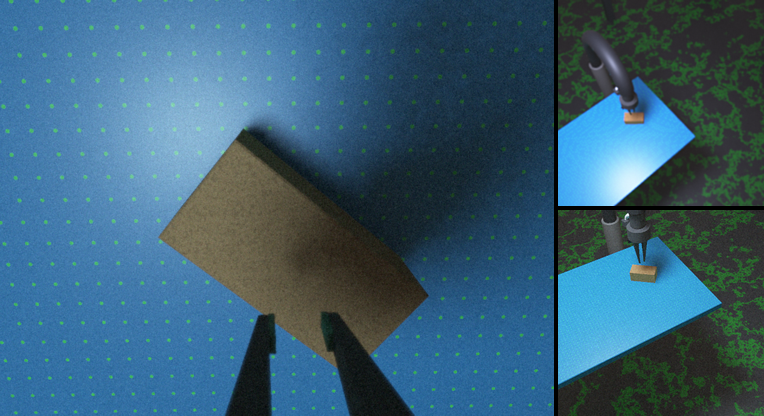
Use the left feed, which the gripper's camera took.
- the box at x=292, y=249 range from camera (metres): 0.177
- the spot at x=424, y=15 range from camera (metres): 0.197
- distance between the spot at x=211, y=226 and the box at x=292, y=249 (metres): 0.033
- deeper object, the spot at x=466, y=413 vs the spot at x=401, y=276: spot at x=466, y=413
- closer to camera (the spot at x=211, y=226 vs the spot at x=15, y=381): spot at x=211, y=226
- depth offset the spot at x=519, y=380 relative to the spot at x=550, y=115 (metres): 0.039
- straight-line distance the spot at x=466, y=413 to the spot at x=424, y=15 (metres): 0.217
- estimated 3D distance, the spot at x=15, y=381 to the spot at x=401, y=276 (metres): 0.218
